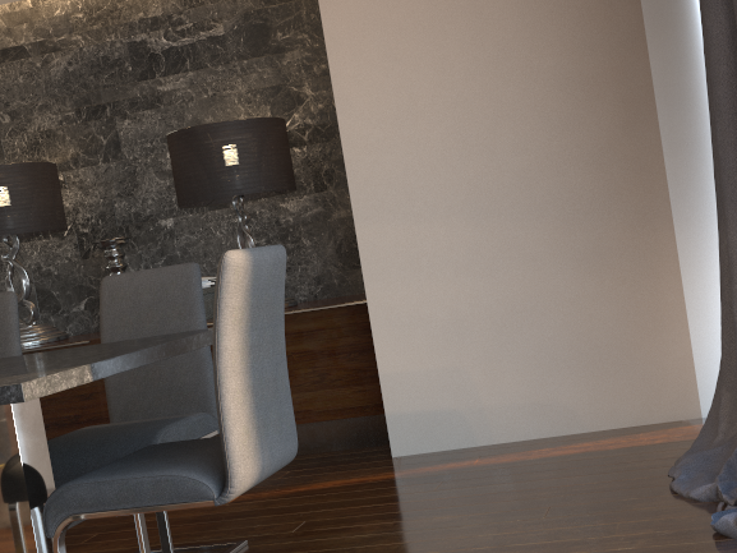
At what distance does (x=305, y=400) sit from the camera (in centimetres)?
528

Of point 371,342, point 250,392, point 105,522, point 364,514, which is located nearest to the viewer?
point 250,392

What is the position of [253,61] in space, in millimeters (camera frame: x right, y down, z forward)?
(-598, -1127, 5987)

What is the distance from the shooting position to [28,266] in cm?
646

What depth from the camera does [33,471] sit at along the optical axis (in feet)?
9.61

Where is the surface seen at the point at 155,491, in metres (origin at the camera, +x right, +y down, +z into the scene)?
(-0.49, 0.49, 2.62)

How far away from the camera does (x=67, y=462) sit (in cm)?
339

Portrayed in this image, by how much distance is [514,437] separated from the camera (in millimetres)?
4785

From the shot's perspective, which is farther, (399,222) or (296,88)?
(296,88)

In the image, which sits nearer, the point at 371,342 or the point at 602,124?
the point at 602,124

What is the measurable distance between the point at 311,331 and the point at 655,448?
1.77m

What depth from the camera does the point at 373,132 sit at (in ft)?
15.9

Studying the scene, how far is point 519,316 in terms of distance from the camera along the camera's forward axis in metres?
4.75

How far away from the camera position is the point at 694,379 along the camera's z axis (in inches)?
182

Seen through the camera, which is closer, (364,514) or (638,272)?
(364,514)

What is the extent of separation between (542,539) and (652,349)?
5.31 feet

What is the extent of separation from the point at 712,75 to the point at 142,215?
3.52 metres

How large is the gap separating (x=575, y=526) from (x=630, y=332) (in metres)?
1.51

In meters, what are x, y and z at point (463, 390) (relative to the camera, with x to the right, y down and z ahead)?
(0.41, 0.49, 4.82)

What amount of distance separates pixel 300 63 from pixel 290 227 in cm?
86

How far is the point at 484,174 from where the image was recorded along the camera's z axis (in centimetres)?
475

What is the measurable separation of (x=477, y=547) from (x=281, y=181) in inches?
106

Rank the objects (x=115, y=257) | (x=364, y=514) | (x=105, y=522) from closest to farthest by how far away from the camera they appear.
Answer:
(x=364, y=514) < (x=105, y=522) < (x=115, y=257)
